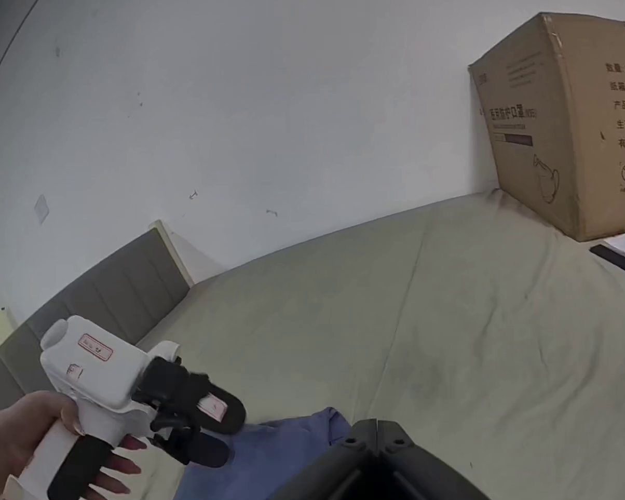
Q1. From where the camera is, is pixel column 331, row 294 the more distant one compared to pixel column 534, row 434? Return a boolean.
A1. True

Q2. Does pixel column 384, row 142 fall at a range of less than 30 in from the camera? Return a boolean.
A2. False

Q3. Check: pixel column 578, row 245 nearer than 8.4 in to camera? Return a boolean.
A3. False

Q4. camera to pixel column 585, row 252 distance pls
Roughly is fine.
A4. 16 in

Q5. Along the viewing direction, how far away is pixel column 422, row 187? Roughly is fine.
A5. 43 in

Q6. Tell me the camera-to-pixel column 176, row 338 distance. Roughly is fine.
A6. 35 in

